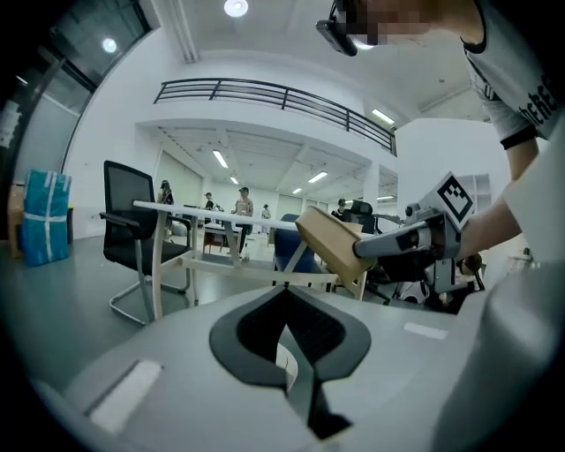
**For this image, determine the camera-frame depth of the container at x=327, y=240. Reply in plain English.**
Maybe 0.20 metres.

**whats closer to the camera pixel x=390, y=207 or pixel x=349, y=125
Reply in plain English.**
That's pixel x=349, y=125.

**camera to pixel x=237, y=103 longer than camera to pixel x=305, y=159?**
No.

